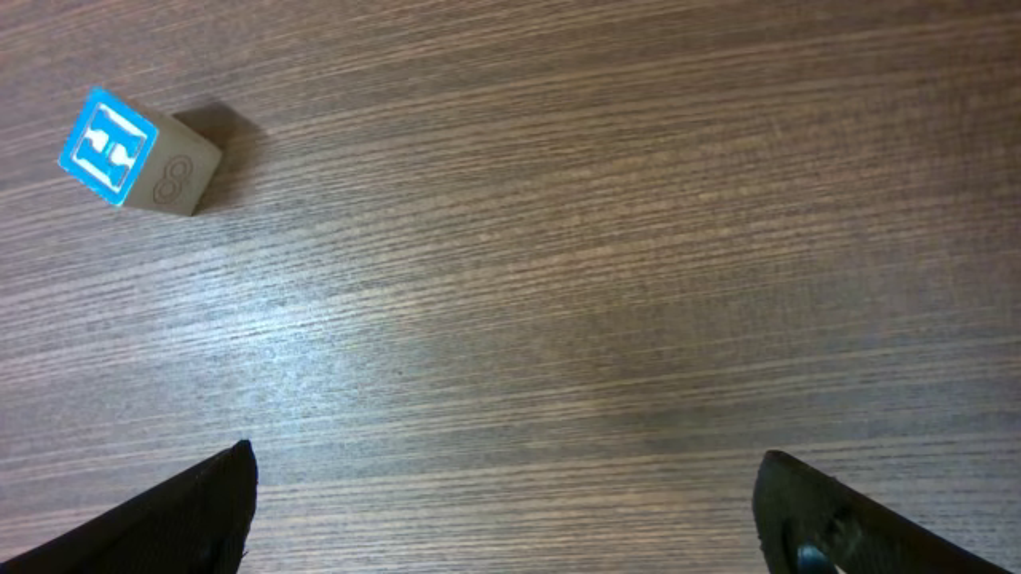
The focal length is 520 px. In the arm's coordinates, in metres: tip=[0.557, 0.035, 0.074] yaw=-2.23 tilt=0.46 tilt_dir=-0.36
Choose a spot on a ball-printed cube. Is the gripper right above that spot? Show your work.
Ball-printed cube: pixel (136, 157)
Going straight down, the gripper lands at: (541, 390)
Offset right in the picture: about -0.135 m
Offset up in the picture: about 0.078 m
Picture right, in the arm's axes = (cos(yaw), sin(yaw)) = (cos(-2.23), sin(-2.23)) = (-0.612, -0.790)
Picture up, in the arm's axes = (-sin(yaw), cos(yaw)) = (0.790, -0.612)
Move = offset right * picture right + offset up * picture up = -0.135 * (-0.612, -0.790) + 0.078 * (0.790, -0.612) = (0.144, 0.059) m
Target = tip + move = (0.557, 0.035) + (0.144, 0.059) = (0.701, 0.094) m
Length of the move = sqrt(0.144^2 + 0.059^2) = 0.156 m
Lined up (within 0.02 m)? 0.156 >= 0.02, so no
